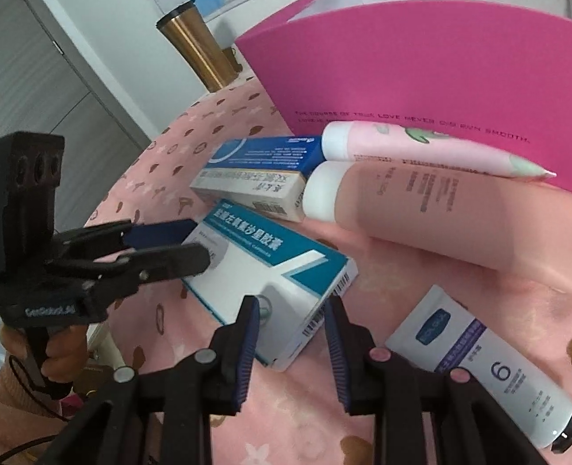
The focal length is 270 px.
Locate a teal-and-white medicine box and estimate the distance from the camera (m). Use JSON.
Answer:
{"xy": [275, 268], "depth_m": 0.142}

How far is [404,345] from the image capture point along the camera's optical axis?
0.102 meters

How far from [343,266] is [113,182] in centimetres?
144.9

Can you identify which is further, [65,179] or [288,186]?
[65,179]

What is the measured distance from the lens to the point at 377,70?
131 millimetres

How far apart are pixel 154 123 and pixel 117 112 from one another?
0.224m

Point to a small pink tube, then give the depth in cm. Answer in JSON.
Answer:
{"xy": [426, 153], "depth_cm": 12.7}

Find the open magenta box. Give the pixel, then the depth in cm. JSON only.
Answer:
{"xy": [457, 82], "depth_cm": 10.5}

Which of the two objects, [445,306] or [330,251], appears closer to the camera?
[445,306]

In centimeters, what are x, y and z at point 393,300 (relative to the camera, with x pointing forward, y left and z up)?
(12.3, -5.2, -3.3)

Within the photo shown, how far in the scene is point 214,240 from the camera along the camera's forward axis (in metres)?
0.176

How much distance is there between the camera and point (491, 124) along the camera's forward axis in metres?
0.110

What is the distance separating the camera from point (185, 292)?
0.187 m

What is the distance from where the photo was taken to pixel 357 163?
0.149 m

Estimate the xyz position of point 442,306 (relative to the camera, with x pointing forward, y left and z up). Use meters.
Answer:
(0.105, -0.070, -0.033)

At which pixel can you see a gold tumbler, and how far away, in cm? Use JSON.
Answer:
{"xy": [200, 47], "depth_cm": 39.9}

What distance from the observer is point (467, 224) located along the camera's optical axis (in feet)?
0.323

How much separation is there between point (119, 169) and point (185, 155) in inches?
45.95

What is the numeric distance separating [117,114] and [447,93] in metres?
1.475

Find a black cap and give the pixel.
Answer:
(568, 434)

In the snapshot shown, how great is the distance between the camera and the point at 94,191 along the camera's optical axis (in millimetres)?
1129

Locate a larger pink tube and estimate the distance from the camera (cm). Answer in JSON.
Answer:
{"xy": [457, 224], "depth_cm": 10.1}

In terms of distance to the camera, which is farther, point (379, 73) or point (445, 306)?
point (379, 73)
